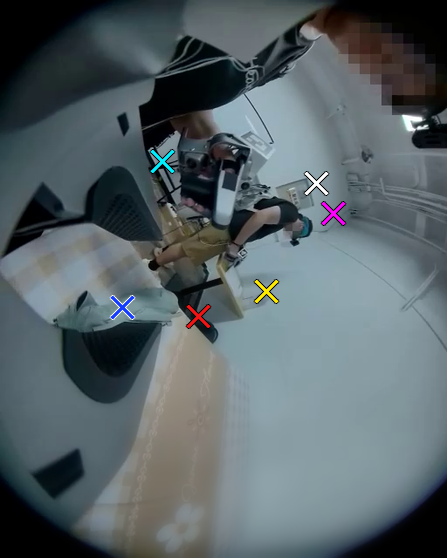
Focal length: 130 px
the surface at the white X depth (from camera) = 5.0 ft
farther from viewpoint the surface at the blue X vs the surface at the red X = the surface at the red X
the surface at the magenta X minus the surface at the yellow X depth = 1.1 ft
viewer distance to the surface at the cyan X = 5.0 ft
